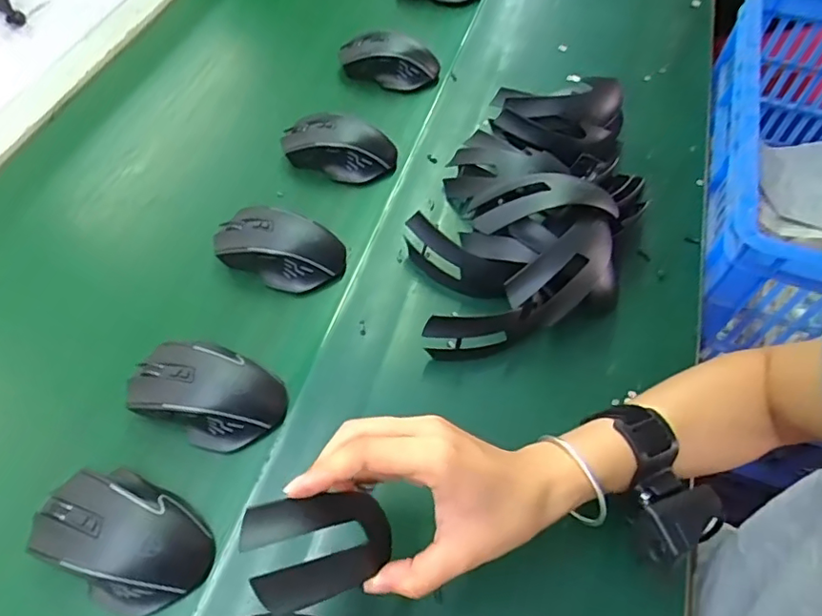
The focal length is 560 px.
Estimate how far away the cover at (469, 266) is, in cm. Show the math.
Opposite edges: (405, 222), (511, 277)
Real span: about 10.2 cm
Span in pixels = sqrt((511 - 405)^2 + (277 - 222)^2) = 119 px
Distance from the camera = focal length * real span / span in pixels = 560 * 10.2 / 119 = 48.0 cm
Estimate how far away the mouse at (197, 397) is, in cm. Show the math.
Opposite edges: (146, 357), (274, 429)
Real span: about 11.2 cm
Span in pixels = sqrt((274 - 146)^2 + (429 - 357)^2) = 147 px
Distance from the camera = focal length * real span / span in pixels = 560 * 11.2 / 147 = 42.7 cm
